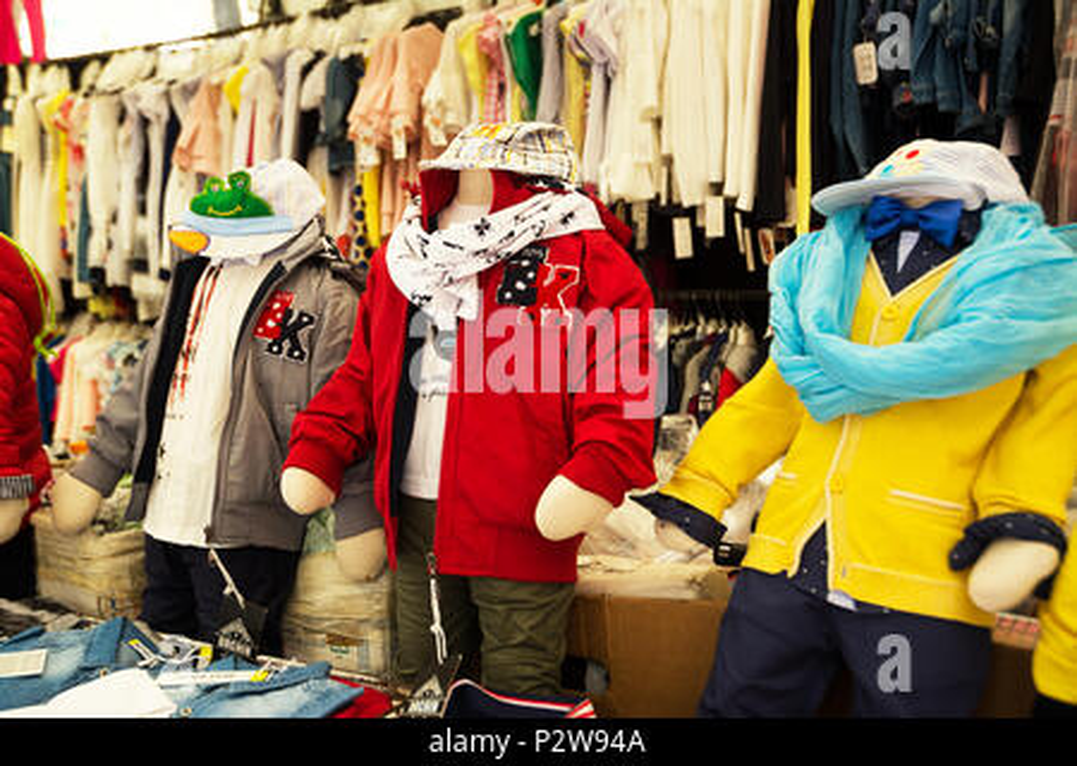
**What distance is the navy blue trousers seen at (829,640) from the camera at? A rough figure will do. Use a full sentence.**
From the viewpoint of this photo, the navy blue trousers seen at (829,640) is 123 cm away.

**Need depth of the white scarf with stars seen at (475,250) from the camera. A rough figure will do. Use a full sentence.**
The depth of the white scarf with stars seen at (475,250) is 135 cm.

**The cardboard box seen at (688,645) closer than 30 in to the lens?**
Nope

